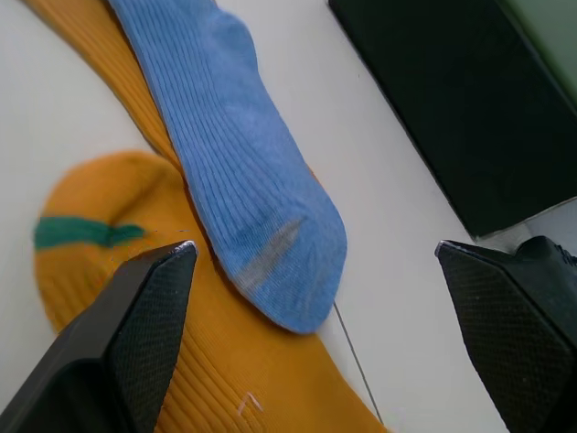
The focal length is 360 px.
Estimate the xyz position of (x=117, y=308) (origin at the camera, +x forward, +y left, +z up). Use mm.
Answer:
(62, 30, -16)

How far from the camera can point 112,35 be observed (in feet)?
0.535

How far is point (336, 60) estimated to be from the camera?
334 millimetres

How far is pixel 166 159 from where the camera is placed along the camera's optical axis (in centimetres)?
14.8

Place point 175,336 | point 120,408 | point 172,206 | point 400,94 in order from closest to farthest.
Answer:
1. point 120,408
2. point 175,336
3. point 172,206
4. point 400,94

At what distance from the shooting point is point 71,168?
12.3 centimetres

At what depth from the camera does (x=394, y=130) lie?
341 mm

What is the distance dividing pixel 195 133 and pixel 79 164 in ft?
0.161

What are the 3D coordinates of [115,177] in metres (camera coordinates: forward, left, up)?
(0.122, 0.059, 0.013)

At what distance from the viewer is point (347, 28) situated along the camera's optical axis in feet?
1.224

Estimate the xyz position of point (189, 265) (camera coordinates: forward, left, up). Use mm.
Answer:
(97, 27, -13)

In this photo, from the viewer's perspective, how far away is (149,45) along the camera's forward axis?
16.9 centimetres

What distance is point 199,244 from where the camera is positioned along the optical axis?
13.4 cm

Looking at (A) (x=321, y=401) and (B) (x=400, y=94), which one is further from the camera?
(B) (x=400, y=94)

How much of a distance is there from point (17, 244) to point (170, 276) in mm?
55

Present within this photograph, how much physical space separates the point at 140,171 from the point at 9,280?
5.2cm

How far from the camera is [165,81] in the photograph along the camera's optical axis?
0.165 metres

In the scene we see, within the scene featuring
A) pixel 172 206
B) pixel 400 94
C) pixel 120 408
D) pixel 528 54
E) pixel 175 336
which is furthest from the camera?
pixel 400 94

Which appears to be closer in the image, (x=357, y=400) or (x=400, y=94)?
(x=357, y=400)

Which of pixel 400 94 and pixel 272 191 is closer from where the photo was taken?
pixel 272 191

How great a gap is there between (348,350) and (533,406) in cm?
10.7

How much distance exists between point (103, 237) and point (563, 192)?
0.311 m

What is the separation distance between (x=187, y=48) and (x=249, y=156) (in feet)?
0.230
